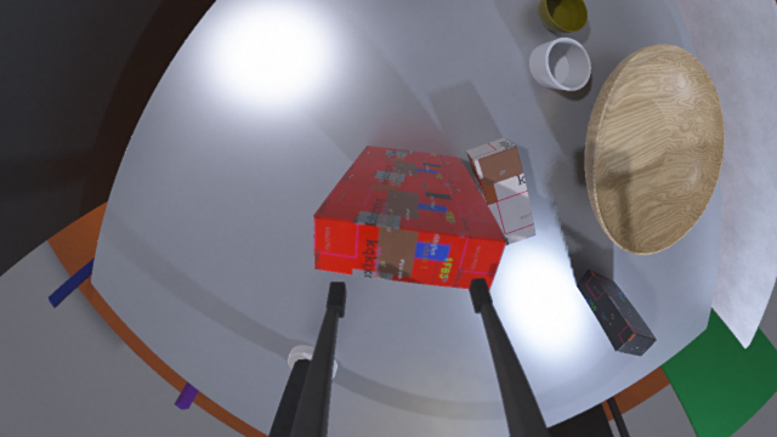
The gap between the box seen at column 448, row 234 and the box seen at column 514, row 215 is 0.9 cm.
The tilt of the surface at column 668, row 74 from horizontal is 40°.
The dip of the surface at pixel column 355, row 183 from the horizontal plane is 90°.
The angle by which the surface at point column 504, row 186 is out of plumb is 90°.
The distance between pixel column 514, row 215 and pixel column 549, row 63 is 16.5 cm.
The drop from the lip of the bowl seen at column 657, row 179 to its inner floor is 6.5 cm.
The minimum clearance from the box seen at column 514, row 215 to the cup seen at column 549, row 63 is 7.2 cm.
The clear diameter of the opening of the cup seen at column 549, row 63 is 4.6 cm.
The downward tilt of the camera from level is 64°.
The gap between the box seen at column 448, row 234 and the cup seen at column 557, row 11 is 17.0 cm.
